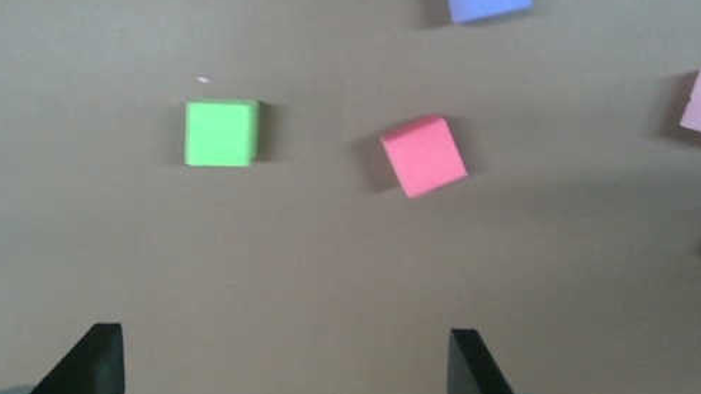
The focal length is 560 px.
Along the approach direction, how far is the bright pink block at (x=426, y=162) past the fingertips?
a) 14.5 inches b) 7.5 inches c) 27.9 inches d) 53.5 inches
a
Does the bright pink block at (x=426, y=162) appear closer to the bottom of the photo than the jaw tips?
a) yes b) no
b
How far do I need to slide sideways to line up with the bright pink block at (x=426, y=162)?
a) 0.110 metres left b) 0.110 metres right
b
